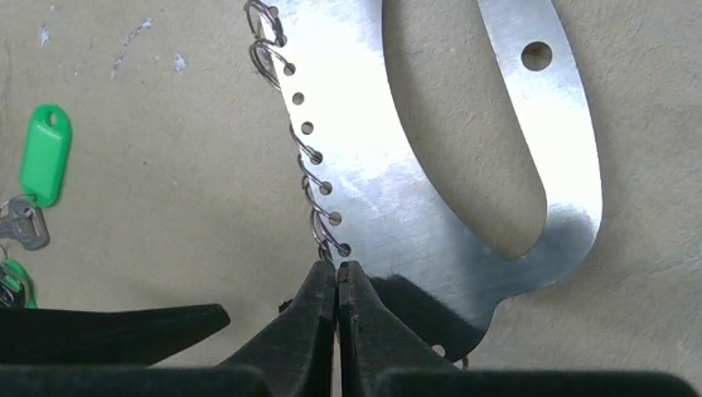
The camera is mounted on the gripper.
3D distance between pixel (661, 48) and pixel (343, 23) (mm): 92
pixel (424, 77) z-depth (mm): 176
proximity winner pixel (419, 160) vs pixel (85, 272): pixel (419, 160)
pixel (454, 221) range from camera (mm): 170
